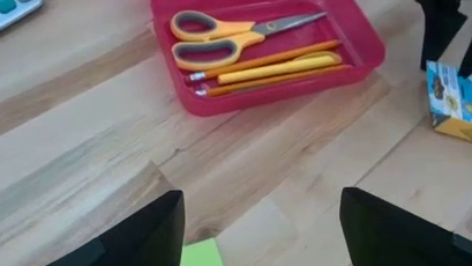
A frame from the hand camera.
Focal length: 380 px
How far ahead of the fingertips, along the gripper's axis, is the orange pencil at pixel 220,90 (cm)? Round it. About 26 cm.
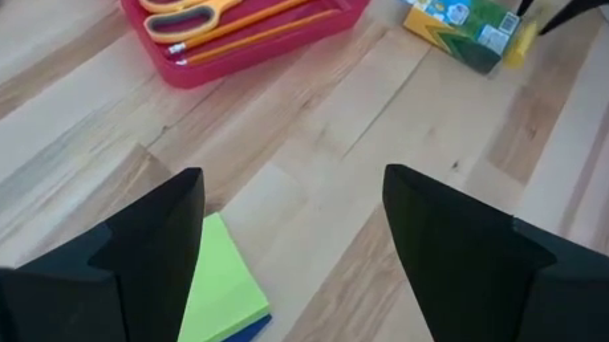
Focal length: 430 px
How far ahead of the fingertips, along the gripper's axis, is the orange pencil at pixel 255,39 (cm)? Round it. About 30 cm.
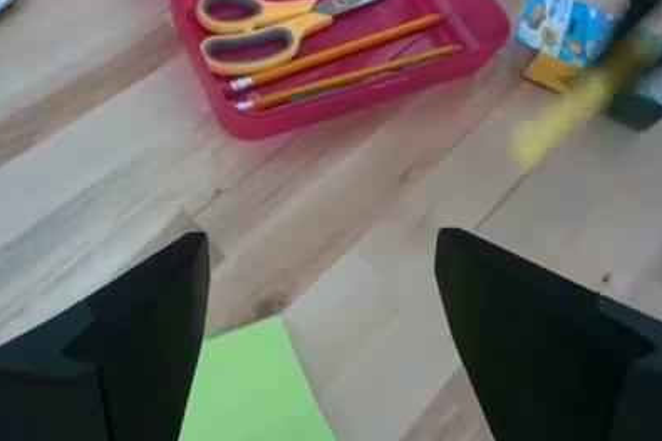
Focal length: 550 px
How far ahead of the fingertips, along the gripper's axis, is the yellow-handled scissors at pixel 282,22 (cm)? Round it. About 31 cm.
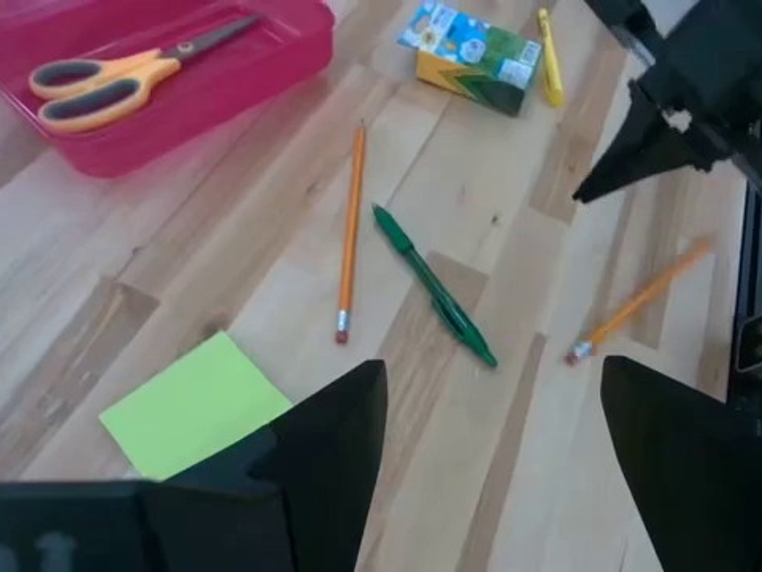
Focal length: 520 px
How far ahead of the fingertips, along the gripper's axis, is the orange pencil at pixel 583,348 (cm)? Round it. About 23 cm.
